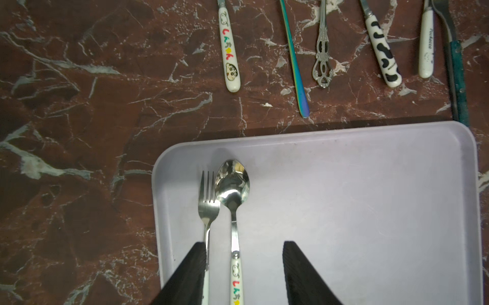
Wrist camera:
If the wrist camera were aimed at the fork located at (x=209, y=206), which way should it pan to aim at the rainbow spoon located at (x=298, y=80), left or right?
Answer:
Right.
In a swap of the rainbow spoon located at (x=298, y=80) and the fork located at (x=209, y=206), is the fork located at (x=209, y=206)'s trip across the image toward the left or right?
Answer:
Right.
